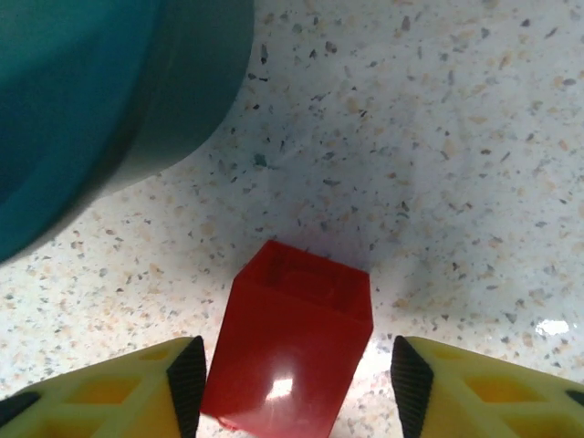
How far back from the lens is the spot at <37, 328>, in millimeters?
131 mm.
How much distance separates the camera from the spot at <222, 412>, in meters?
0.085 m.
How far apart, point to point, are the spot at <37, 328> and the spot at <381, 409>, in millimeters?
126 mm.
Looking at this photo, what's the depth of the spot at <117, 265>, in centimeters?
11.9 cm.
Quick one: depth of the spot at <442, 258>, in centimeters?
9.9 cm.
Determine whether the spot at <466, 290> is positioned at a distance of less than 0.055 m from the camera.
No.
